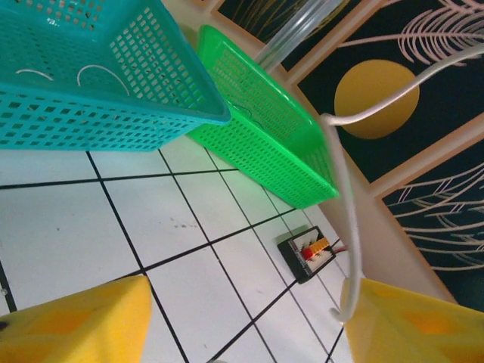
<question>To slide the teal basket @ (101, 75) to the nearest side edge of the photo, which way should it move, right or left?
A: right
B: left</question>
<answer>B</answer>
<question>Which side edge of the frame is the teal basket @ (101, 75) farthest from: right or left?
A: left
B: right</question>
<answer>B</answer>
